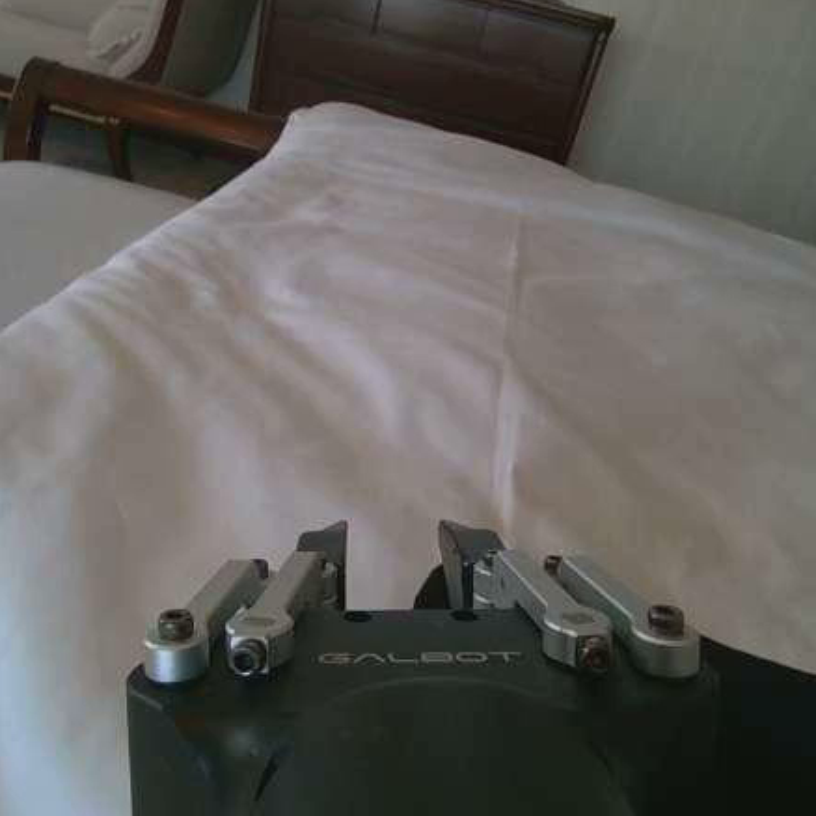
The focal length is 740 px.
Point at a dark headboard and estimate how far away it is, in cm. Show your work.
Location: (442, 51)
Edges: (263, 25), (592, 79)
Size in pixels = √((592 − 263)² + (79 − 25)²) = 333 px
Real size ≈ 112.0 cm
Depth = focal length × real size ÷ size in pixels = 740 × 112.0 ÷ 333 = 248.9 cm
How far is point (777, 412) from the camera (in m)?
0.49
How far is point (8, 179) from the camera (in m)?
1.09
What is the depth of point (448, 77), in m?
2.46
